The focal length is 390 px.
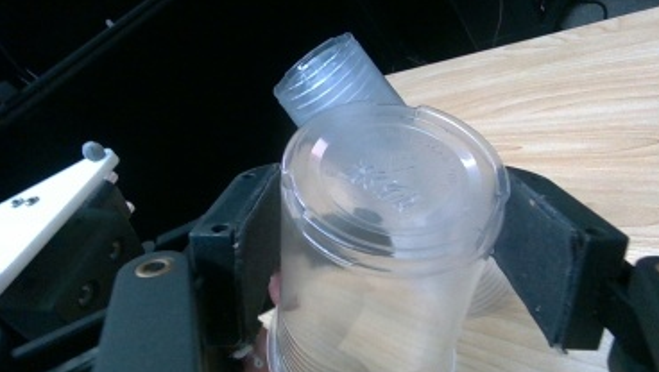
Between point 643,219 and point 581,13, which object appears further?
point 581,13

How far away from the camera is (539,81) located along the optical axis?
0.38 meters

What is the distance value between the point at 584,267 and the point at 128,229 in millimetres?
157

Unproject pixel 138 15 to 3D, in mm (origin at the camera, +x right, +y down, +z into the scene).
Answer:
(-451, -406, 930)

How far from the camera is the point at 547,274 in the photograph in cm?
7.6

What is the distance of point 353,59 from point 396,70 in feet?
4.83

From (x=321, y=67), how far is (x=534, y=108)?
26.5 centimetres

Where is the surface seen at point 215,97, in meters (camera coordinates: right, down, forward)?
(-0.308, -0.242, 1.069)

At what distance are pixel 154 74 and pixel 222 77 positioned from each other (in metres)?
0.18

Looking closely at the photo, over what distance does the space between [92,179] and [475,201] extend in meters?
0.13

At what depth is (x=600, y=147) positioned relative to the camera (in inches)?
10.90

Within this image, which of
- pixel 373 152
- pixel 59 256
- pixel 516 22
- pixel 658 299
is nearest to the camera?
pixel 658 299

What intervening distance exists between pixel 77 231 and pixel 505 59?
0.46m

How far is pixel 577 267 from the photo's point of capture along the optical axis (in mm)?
69

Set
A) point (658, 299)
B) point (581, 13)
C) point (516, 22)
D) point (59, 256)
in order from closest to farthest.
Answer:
point (658, 299), point (59, 256), point (516, 22), point (581, 13)

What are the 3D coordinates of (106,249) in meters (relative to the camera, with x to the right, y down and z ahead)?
(-0.084, 0.024, 0.150)

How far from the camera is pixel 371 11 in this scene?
1446mm

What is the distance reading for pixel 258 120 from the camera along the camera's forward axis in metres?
1.16

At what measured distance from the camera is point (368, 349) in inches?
3.54

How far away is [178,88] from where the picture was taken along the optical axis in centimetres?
100.0

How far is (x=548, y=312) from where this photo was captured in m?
0.08

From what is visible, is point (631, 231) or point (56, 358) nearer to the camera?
point (56, 358)

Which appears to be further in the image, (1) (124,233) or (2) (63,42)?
(2) (63,42)
